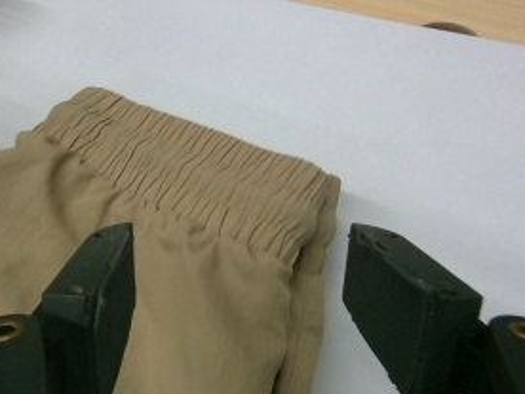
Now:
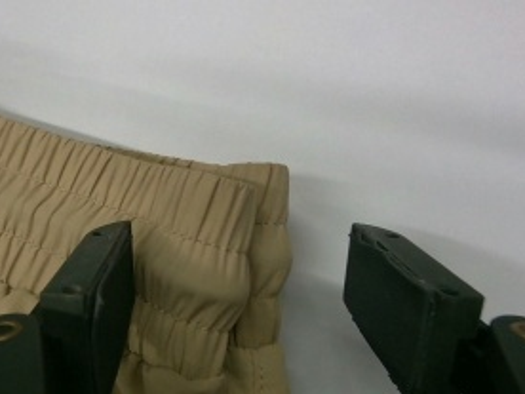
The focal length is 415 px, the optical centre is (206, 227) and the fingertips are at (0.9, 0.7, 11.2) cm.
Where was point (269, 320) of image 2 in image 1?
[319, 261]
